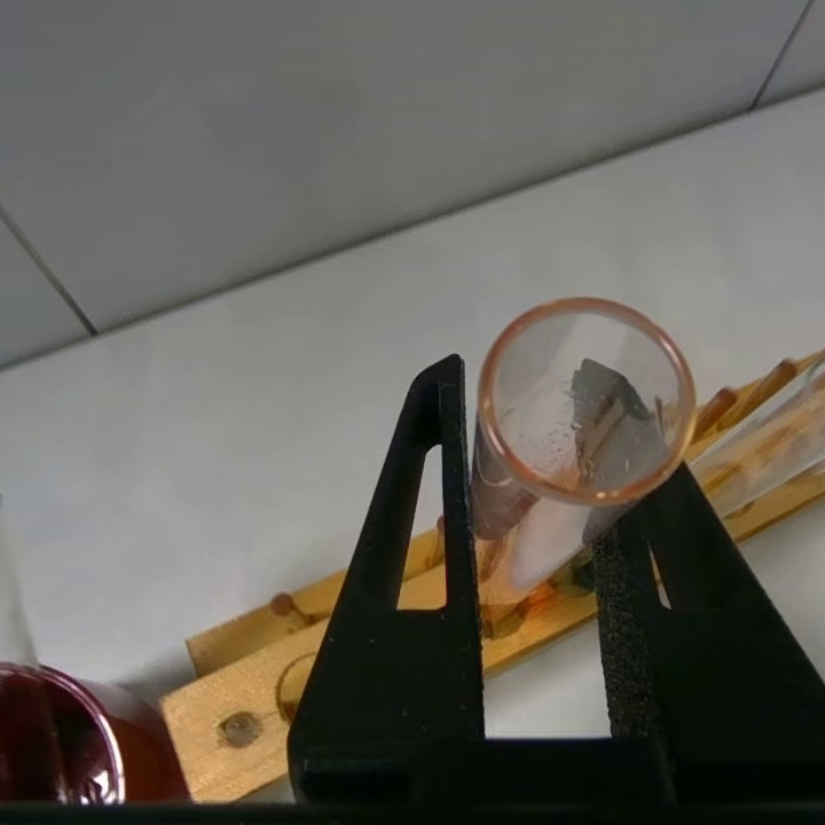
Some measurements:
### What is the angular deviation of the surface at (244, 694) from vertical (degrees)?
86

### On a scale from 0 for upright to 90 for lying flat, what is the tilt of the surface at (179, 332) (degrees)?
90

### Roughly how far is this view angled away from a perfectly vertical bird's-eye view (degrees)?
23

